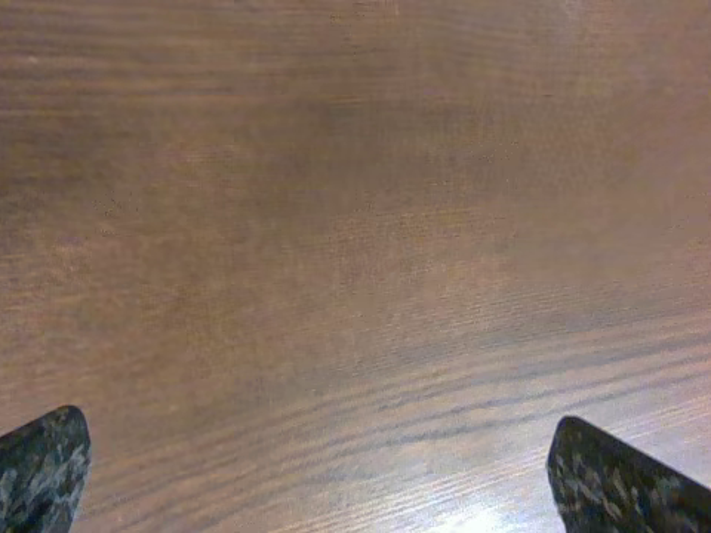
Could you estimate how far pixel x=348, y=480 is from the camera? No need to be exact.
21cm
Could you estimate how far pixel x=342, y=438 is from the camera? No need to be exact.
21cm
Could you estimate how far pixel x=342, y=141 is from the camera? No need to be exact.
23cm
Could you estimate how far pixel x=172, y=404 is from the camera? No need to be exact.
19cm
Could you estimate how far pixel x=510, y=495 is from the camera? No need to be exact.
24cm
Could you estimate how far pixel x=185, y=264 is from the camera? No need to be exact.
19cm
